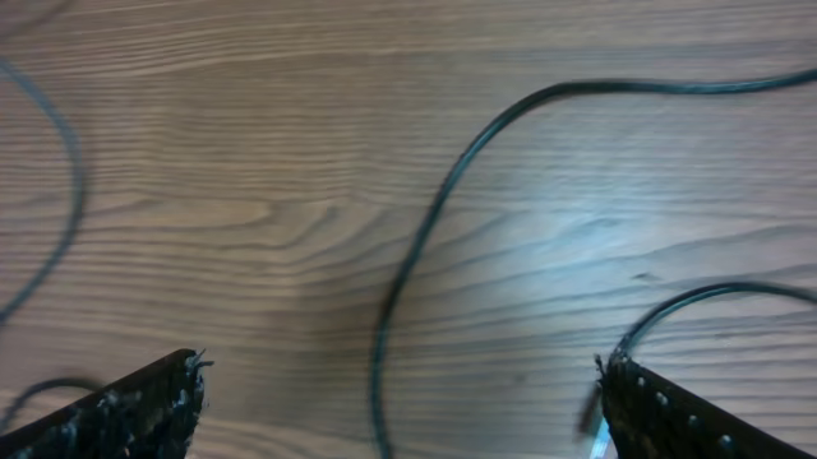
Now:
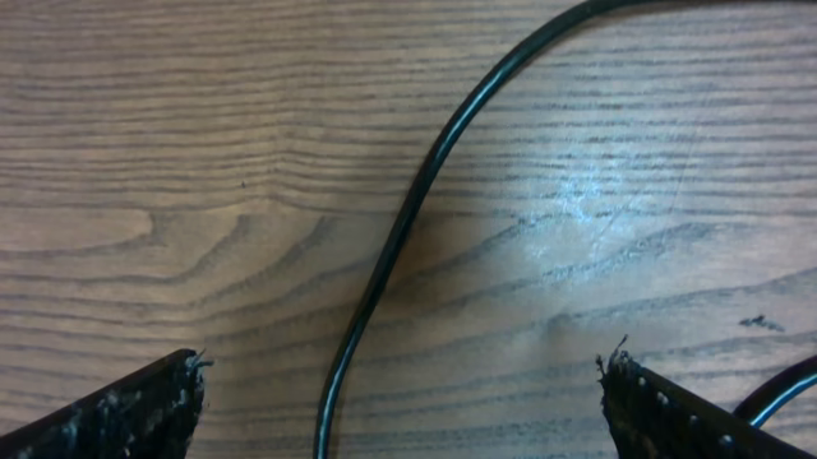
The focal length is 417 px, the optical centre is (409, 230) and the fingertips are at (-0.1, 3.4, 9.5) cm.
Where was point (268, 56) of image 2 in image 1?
[353, 110]
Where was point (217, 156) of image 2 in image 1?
[316, 169]
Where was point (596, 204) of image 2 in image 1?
[552, 205]
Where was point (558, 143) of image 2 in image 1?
[530, 168]
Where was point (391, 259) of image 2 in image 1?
[423, 235]
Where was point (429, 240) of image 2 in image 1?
[450, 224]
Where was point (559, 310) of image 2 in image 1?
[528, 268]
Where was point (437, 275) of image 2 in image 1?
[454, 246]
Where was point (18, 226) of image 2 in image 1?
[180, 211]
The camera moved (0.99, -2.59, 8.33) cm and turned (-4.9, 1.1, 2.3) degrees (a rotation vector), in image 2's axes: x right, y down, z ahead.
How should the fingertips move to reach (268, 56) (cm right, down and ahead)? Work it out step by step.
Match in image 1: (353, 110)
Lens distortion: small
Corrected for the turn = (353, 110) rotated by (4.9, -1.1, -2.3) degrees = (337, 73)
Parallax in x = 337 - 268 = 69 px
Pixels from centre = 337 - 409 = -72 px
Depth = (focal length * move right - pixels from centre * move ahead) / parallax = (417 * 0.99 - (-72) * 8.33) / 69 = (412.83 - (-599.76)) / 69 = 1012.59 / 69 = 14.7 cm
Right of the camera = (x - centre x) * depth / focal length = (268 - 409) * 14.7 / 417 = -5.0 cm
Down from the camera = (y - centre y) * depth / focal length = (56 - 230) * 14.7 / 417 = -6.1 cm
Offset = (right, down, depth) - fingertips = (-5.0, -6.1, 14.7) - (-0.1, 3.4, 9.5) = (-4.9, -9.5, 5.2) cm
Is that point where the fingertips would close? no
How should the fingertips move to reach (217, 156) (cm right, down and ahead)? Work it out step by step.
Match in image 1: (316, 169)
Lens distortion: small
Corrected for the turn = (316, 169) rotated by (4.9, -1.1, -2.3) degrees = (303, 136)
Parallax in x = 303 - 217 = 86 px
Pixels from centre = 303 - 409 = -106 px
Depth = (focal length * move right - pixels from centre * move ahead) / parallax = (417 * 0.99 - (-106) * 8.33) / 86 = (412.83 - (-882.98)) / 86 = 1295.81 / 86 = 15.1 cm
Right of the camera = (x - centre x) * depth / focal length = (217 - 409) * 15.1 / 417 = -7.0 cm
Down from the camera = (y - centre y) * depth / focal length = (156 - 230) * 15.1 / 417 = -2.7 cm
Offset = (right, down, depth) - fingertips = (-7.0, -2.7, 15.1) - (-0.1, 3.4, 9.5) = (-6.9, -6.1, 5.6) cm
Is that point where the fingertips would close? no
